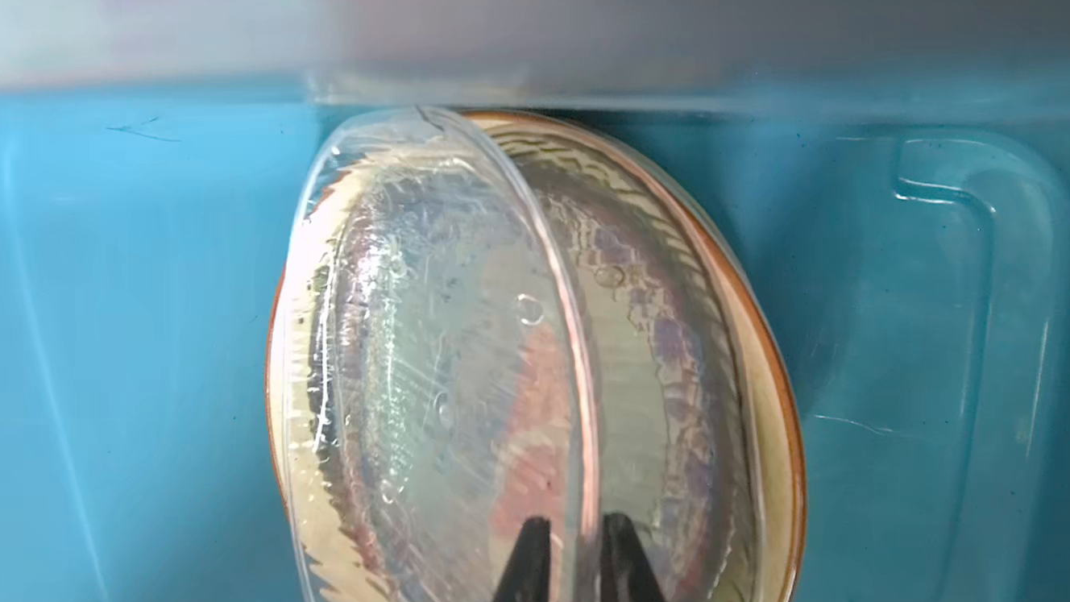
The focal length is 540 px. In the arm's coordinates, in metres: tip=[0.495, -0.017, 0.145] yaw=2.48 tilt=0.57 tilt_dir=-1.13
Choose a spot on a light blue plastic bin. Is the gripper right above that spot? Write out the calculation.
Light blue plastic bin: at (41, 248)
Where the gripper would land: (681, 384)
Error right in the image ≈ -0.197 m
Error up in the image ≈ 0.027 m
Image right, in the arm's axes = (cos(yaw), sin(yaw)) = (cos(2.48), sin(2.48)) = (-0.789, 0.614)
Image up, in the arm's axes = (-sin(yaw), cos(yaw)) = (-0.614, -0.789)
Move = error right × image right + error up × image up = -0.197 × (-0.789, 0.614) + 0.027 × (-0.614, -0.789) = (0.139, -0.142) m
New position = tip + move = (0.495, -0.017) + (0.139, -0.142) = (0.634, -0.159) m
Length of the move = √(0.139² + (-0.142)²) = 0.199 m
Lined up (within 0.02 m)? 0.199 ≥ 0.02, so no
